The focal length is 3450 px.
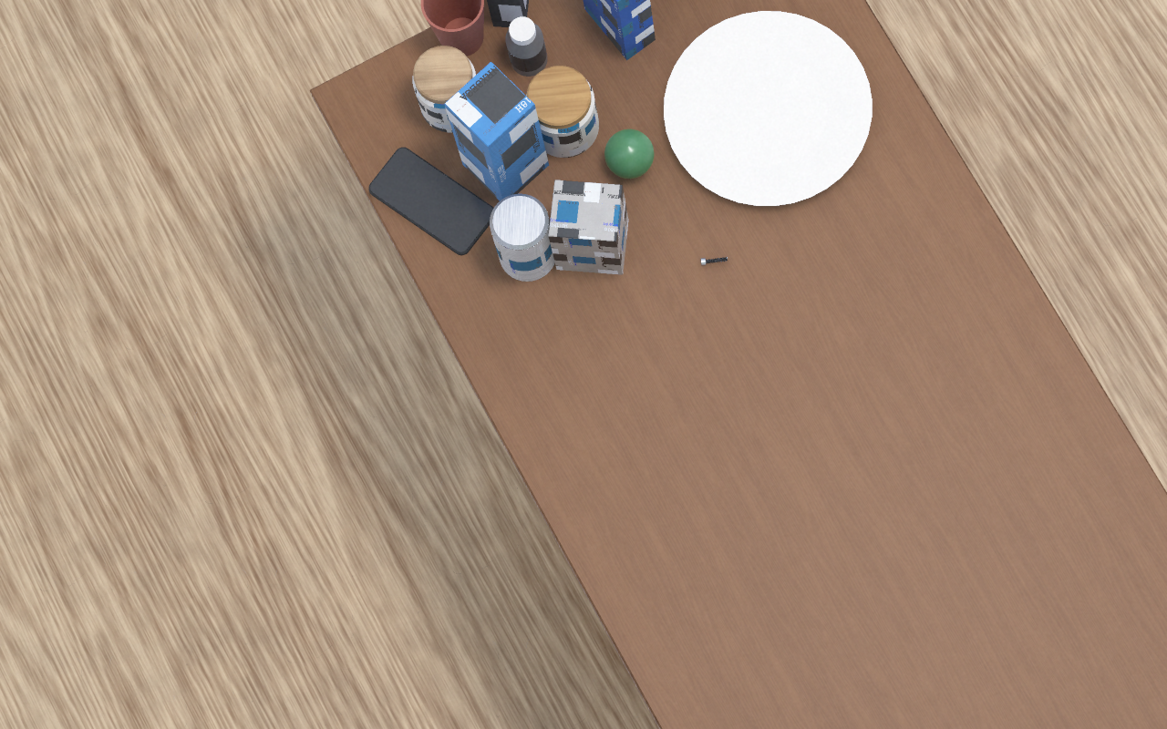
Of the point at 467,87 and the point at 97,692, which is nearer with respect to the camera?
the point at 467,87

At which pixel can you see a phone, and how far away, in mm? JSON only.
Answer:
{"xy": [431, 200], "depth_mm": 3957}

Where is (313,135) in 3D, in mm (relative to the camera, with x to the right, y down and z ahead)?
(-365, -310, 4659)

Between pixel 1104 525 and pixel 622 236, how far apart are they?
625mm

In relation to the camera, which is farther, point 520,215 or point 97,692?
point 97,692

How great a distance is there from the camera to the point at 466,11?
4.007 meters

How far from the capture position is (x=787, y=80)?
3.973 m

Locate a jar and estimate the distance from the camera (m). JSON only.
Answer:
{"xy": [439, 82], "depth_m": 3.896}

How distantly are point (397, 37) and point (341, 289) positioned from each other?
14.37 inches

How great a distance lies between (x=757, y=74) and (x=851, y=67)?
10.9cm

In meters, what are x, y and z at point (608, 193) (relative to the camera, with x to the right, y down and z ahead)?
(0.028, -0.190, 3.825)

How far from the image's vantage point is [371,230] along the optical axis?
15.138 feet

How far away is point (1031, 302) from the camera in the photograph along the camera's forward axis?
3.880m

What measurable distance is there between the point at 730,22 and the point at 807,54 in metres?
0.096

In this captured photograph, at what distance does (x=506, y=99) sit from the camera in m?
3.782

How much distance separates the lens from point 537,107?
12.720 ft

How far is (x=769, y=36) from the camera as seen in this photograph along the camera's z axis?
13.066 feet

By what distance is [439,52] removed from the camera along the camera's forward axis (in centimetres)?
390.6
